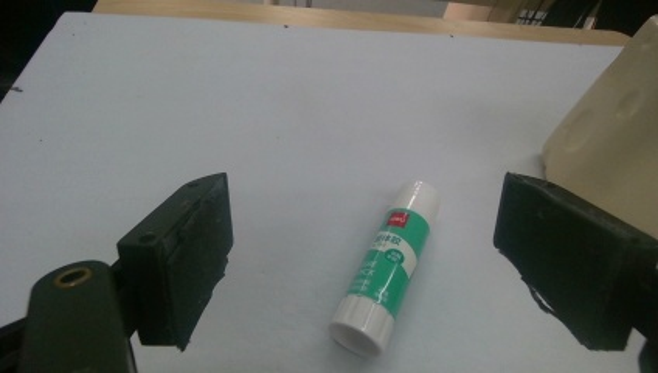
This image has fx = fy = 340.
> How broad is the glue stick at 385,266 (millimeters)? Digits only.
24
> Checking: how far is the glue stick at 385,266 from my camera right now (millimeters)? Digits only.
154
